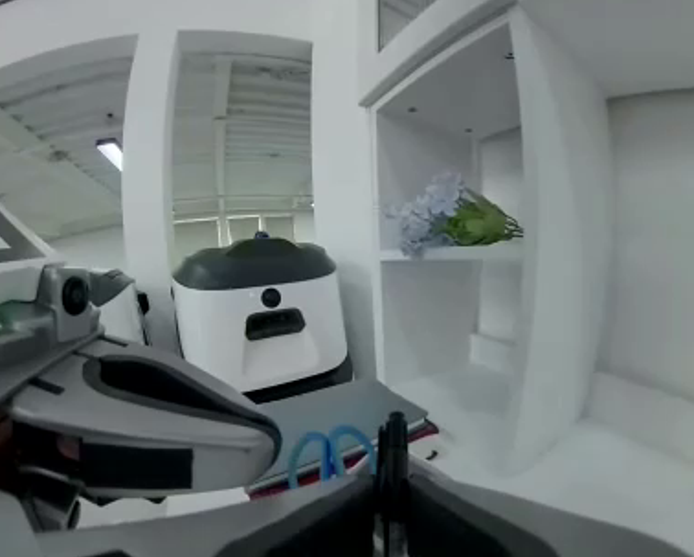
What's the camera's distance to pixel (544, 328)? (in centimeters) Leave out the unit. 21.9
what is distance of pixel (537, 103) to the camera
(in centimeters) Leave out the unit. 20.0
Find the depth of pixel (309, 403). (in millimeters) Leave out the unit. 353
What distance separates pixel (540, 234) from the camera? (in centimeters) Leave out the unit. 20.6
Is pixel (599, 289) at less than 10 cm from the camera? No.
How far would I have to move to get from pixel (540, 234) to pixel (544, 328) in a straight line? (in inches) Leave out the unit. 3.5
